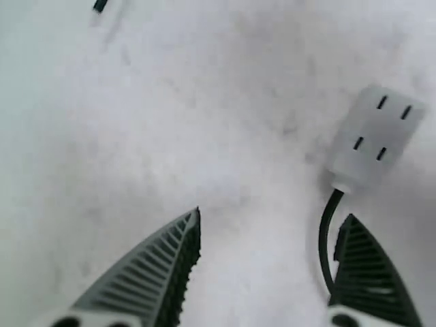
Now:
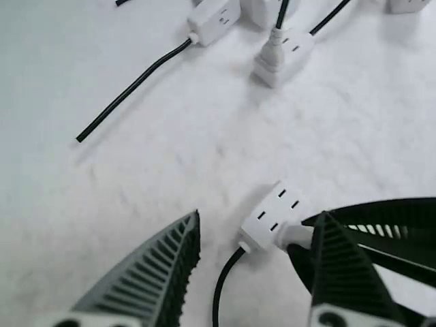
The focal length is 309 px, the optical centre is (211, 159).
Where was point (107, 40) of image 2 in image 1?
out of view
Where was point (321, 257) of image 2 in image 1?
on the gripper
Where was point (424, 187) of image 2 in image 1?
out of view
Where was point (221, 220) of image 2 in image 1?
[312, 105]
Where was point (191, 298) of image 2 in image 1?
[282, 203]
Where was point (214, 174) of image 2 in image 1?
[299, 41]
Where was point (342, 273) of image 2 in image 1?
on the gripper
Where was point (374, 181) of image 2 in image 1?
out of view
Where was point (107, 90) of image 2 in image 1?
out of view
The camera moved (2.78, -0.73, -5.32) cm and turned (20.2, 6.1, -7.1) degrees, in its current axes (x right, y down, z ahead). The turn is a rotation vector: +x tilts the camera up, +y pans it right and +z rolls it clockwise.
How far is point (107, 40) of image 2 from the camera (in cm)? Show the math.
In image 1: out of view, so can't triangulate
Depth by eye: about 25.8 cm
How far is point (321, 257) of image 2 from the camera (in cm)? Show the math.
In image 1: it moves with the camera, so can't triangulate
Depth by eye: about 9.3 cm
